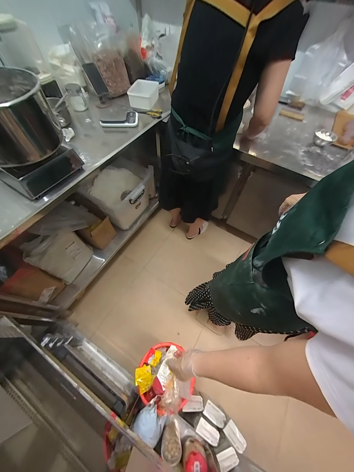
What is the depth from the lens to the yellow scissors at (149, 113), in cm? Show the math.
Opposite edges: (132, 110), (162, 111)
Actual span across the view ≈ 18.4 cm
Span in pixels = √((162 − 132)² + (111 − 110)²) = 30 px
Focal length ≈ 170 px
Distance = focal length × actual span / span in pixels = 170 × 18.4 / 30 = 104.3 cm
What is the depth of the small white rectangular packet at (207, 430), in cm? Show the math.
Opposite edges: (197, 423), (218, 441)
Actual span across the view ≈ 12.9 cm
Span in pixels = √((218 − 197)² + (441 − 423)²) = 28 px
Distance = focal length × actual span / span in pixels = 170 × 12.9 / 28 = 78.3 cm
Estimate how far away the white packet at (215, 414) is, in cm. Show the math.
Opposite edges: (204, 406), (225, 424)
Actual span across the view ≈ 13.2 cm
Span in pixels = √((225 − 204)² + (424 − 406)²) = 28 px
Distance = focal length × actual span / span in pixels = 170 × 13.2 / 28 = 80.1 cm
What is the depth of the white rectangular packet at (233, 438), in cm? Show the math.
Opposite edges: (226, 424), (244, 451)
Actual span across the view ≈ 14.9 cm
Span in pixels = √((244 − 226)² + (451 − 424)²) = 32 px
Distance = focal length × actual span / span in pixels = 170 × 14.9 / 32 = 79.2 cm
